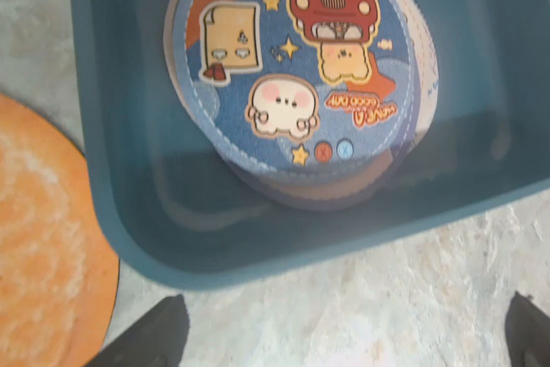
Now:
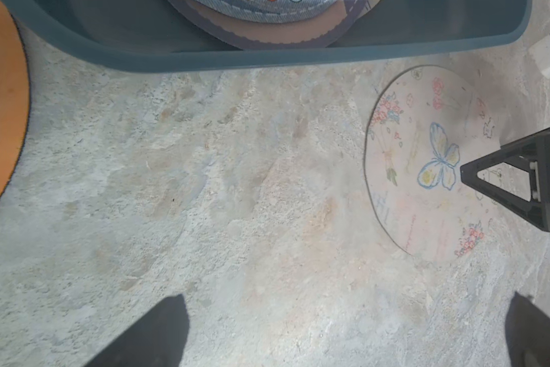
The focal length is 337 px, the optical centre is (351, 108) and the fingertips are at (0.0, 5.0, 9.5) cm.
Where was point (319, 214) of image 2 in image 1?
[366, 360]
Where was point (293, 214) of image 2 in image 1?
[341, 363]
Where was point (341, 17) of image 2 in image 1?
[388, 163]
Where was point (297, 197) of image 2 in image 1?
[344, 345]
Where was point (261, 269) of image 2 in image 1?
out of view
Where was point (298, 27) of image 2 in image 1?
[348, 182]
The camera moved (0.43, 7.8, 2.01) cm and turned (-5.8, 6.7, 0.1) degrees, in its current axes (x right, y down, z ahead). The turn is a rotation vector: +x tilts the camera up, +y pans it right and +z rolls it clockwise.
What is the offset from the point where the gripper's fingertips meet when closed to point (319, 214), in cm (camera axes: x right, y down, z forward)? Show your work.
In image 1: (366, 360)
Lens distortion: small, but non-square pixels can throw off triangulation
Depth ≈ 25.0 cm
Right of the camera ≈ -2.3 cm
Down from the camera ≈ 7.3 cm
From the fingertips = (right, down, depth) − fingertips = (-2.3, 7.3, 25.0) − (0.0, 5.0, 9.5) = (-2.3, 2.3, 15.5) cm
Between the fingers? no
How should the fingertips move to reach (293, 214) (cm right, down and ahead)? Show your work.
In image 1: (341, 363)
Lens distortion: small, but non-square pixels can throw off triangulation
Depth ≈ 23.9 cm
Right of the camera ≈ -4.1 cm
Down from the camera ≈ 7.0 cm
From the fingertips = (right, down, depth) − fingertips = (-4.1, 7.0, 23.9) − (0.0, 5.0, 9.5) = (-4.1, 2.0, 14.4) cm
Between the fingers? no
